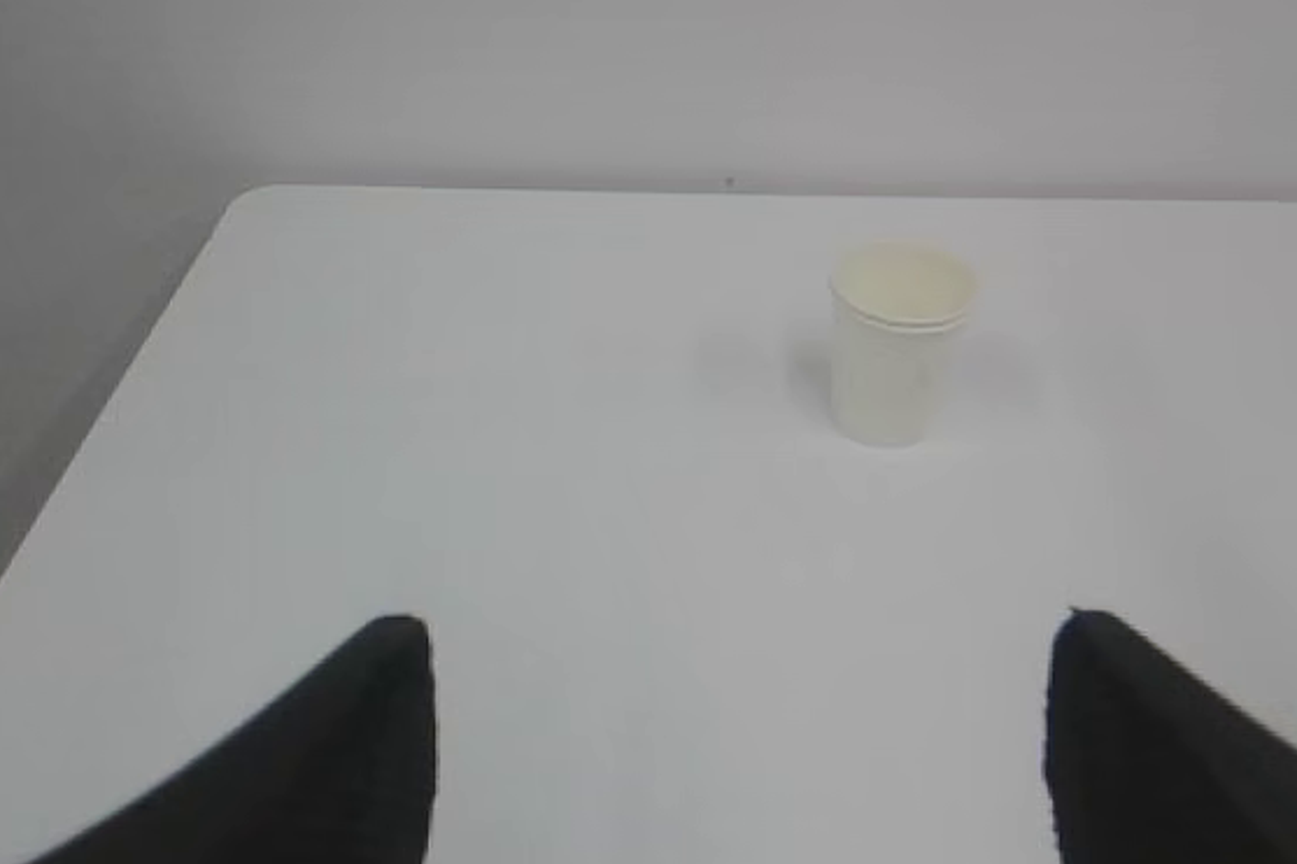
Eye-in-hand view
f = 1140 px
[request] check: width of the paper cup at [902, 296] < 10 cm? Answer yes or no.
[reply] yes
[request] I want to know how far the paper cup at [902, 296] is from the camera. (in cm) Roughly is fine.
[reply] approximately 57 cm
